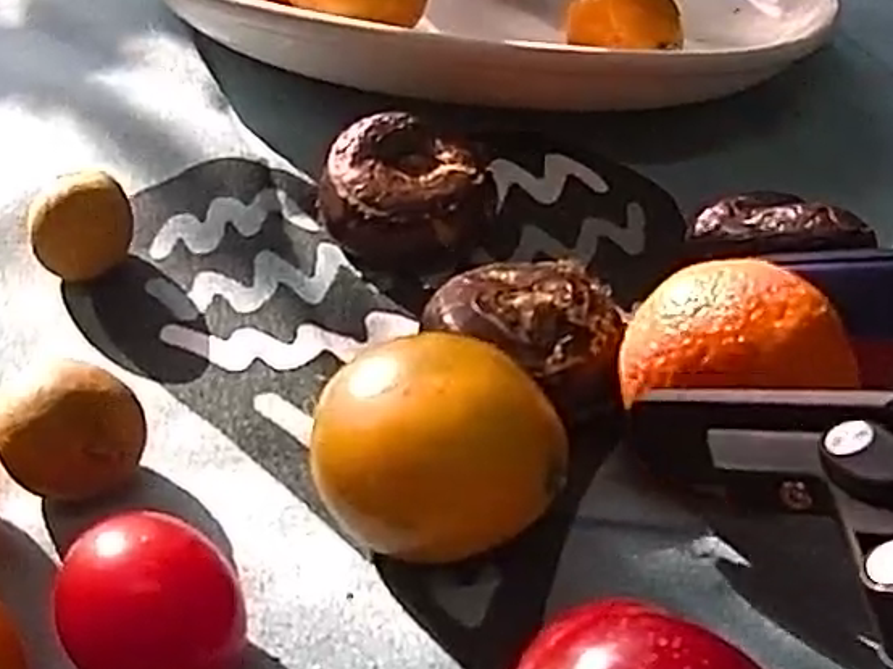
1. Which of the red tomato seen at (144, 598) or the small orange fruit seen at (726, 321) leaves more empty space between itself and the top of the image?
The red tomato
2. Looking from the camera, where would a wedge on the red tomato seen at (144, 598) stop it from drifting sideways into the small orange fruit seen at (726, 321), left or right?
Right
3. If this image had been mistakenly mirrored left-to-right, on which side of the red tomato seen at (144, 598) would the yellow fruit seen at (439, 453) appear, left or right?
Left
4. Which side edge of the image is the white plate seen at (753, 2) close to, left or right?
Right
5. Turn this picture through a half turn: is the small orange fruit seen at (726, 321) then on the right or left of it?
Left
